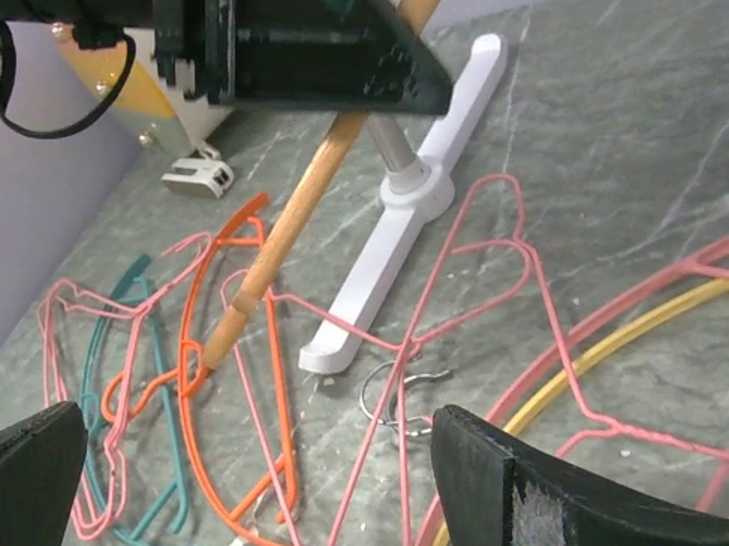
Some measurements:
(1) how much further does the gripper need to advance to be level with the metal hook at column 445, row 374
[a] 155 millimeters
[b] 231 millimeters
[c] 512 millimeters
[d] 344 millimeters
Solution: a
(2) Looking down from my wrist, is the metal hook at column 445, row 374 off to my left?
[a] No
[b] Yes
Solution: a
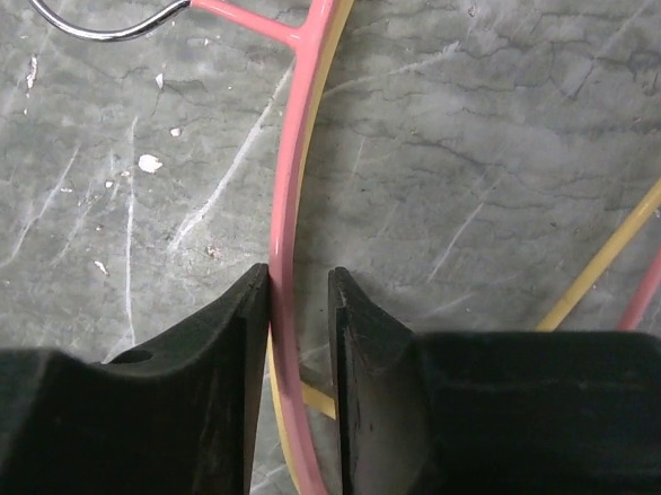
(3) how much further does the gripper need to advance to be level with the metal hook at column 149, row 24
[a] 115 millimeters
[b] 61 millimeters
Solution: b
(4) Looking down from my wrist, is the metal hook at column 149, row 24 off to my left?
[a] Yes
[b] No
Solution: a
